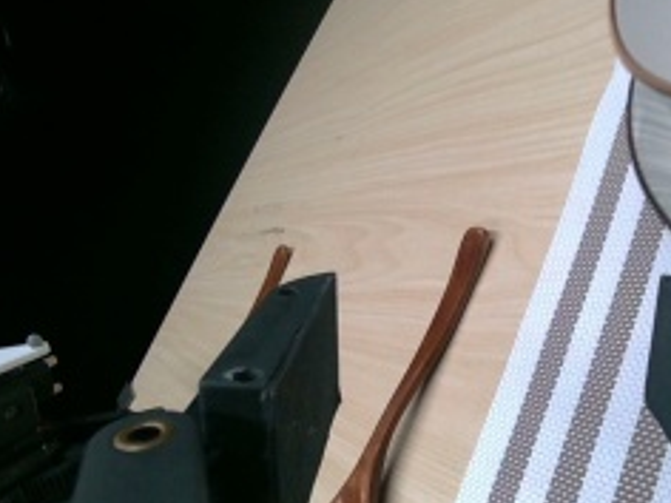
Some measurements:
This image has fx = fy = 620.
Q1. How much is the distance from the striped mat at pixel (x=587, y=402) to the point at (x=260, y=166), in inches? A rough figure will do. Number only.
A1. 20

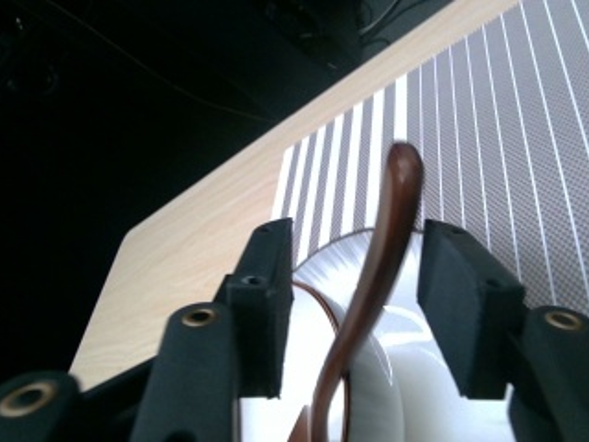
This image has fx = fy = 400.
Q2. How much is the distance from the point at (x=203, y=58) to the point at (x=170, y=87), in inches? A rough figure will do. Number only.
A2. 6

